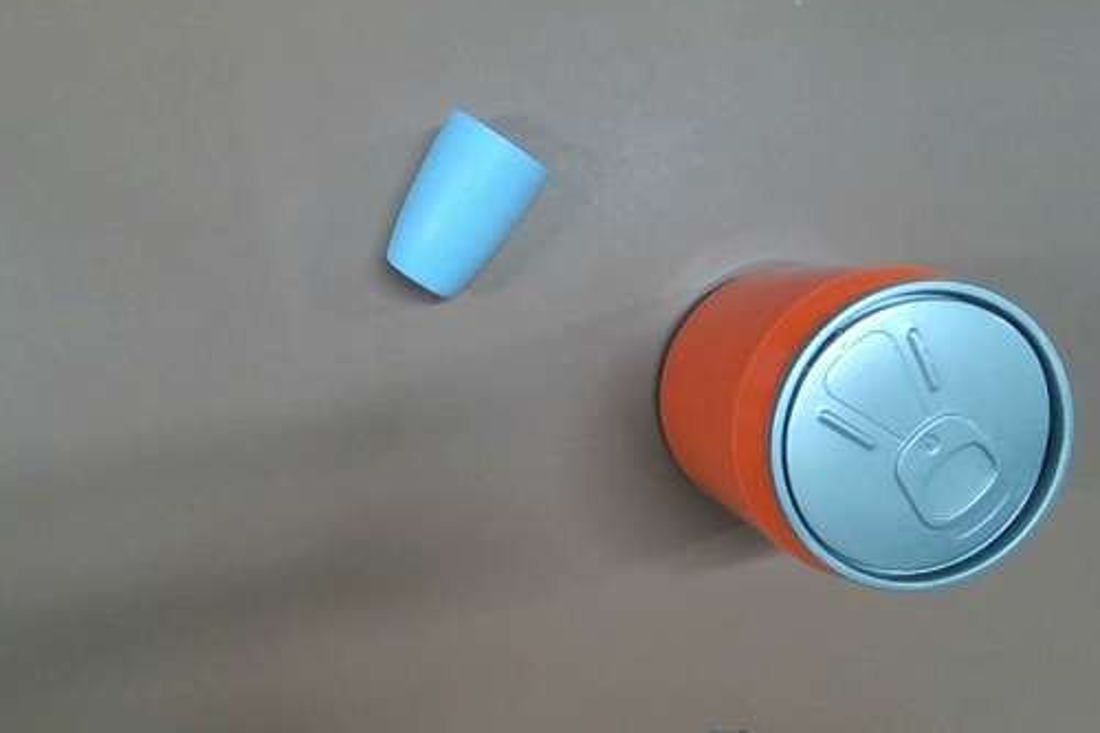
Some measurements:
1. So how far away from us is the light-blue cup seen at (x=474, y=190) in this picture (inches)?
Looking through the camera, the light-blue cup seen at (x=474, y=190) is about 21.6 inches away.
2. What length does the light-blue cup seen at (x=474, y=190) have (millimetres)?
The real-world length of the light-blue cup seen at (x=474, y=190) comes to approximately 109 millimetres.
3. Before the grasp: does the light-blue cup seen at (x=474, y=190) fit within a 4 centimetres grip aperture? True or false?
False.
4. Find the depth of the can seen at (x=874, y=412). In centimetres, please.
The range from the camera to the can seen at (x=874, y=412) is 43.9 centimetres.
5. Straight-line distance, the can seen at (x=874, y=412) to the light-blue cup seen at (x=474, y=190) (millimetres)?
The actual distance between the can seen at (x=874, y=412) and the light-blue cup seen at (x=474, y=190) is close to 280 millimetres.
